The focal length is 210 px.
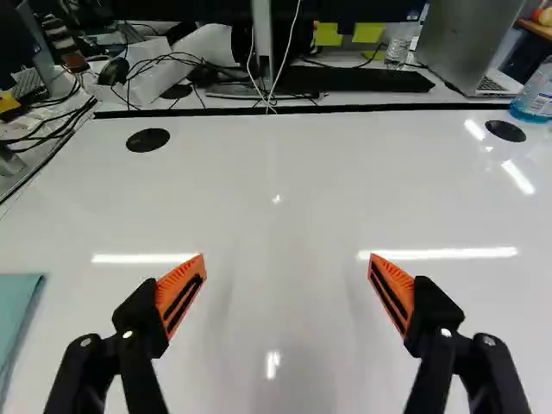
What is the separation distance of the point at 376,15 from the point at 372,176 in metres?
0.44

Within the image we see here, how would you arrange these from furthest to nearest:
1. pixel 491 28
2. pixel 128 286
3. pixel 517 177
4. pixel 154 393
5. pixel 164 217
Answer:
pixel 491 28 → pixel 517 177 → pixel 164 217 → pixel 128 286 → pixel 154 393

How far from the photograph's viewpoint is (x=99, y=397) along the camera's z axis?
0.09 m

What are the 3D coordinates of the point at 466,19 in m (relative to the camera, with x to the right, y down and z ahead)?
(0.472, -0.506, 0.503)

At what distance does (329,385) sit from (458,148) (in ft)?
1.66

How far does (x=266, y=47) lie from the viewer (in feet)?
1.57

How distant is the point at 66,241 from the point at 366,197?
1.515 feet

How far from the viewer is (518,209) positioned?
336mm

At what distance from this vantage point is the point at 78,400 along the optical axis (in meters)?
0.08

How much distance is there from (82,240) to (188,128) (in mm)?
305

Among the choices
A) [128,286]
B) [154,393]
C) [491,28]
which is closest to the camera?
[154,393]

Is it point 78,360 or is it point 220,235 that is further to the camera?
point 220,235

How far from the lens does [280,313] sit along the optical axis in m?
0.24

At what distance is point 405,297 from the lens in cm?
12.4

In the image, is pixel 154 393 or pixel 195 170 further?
pixel 195 170

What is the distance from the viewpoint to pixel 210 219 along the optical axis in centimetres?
31.9

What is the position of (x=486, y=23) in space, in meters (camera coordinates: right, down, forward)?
(0.481, -0.453, 0.456)

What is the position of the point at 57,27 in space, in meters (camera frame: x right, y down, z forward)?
(-0.627, -0.522, 0.527)

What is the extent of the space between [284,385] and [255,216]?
212 mm

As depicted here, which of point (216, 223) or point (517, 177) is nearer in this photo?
point (216, 223)

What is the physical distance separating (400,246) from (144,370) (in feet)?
1.01

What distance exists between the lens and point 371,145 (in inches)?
17.19

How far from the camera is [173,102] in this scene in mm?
534
